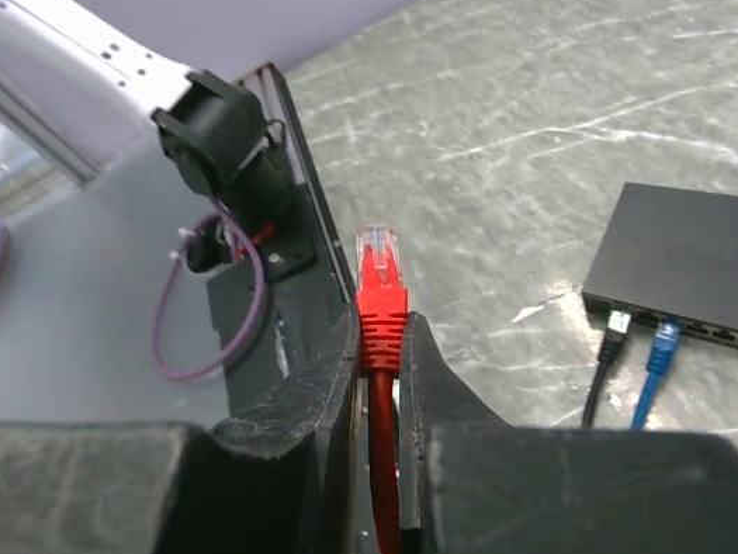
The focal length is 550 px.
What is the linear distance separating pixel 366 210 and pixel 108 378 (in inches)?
11.55

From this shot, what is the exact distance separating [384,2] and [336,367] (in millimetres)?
754

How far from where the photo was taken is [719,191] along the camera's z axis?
15.22 inches

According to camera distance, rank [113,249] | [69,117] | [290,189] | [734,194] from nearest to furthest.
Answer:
[734,194], [290,189], [113,249], [69,117]

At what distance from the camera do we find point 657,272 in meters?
0.347

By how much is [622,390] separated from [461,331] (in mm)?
120

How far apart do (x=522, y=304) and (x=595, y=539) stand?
38.9 cm

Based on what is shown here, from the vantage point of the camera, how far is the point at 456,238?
1.532 feet

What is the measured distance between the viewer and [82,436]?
36 millimetres

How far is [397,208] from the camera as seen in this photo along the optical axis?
51.5 cm

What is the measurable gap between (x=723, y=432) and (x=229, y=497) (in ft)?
1.136

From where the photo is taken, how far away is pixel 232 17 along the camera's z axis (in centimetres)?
71.8

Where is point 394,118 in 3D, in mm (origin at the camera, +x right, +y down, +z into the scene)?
(28, -171, 594)

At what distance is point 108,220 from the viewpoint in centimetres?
71.2

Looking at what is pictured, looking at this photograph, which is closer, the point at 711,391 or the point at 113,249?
the point at 711,391

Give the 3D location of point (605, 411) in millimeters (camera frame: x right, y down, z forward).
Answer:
(148, 84, 340)

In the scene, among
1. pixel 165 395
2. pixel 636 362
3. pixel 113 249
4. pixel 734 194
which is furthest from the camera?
pixel 113 249

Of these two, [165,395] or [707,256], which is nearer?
[707,256]

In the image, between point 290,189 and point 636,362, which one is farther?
point 290,189

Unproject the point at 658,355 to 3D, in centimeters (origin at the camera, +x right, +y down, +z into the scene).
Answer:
(17.6, 4.8, 32.8)

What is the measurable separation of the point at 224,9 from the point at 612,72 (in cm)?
48.9

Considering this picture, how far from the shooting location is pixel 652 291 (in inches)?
13.45

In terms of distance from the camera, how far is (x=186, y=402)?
48.5 cm
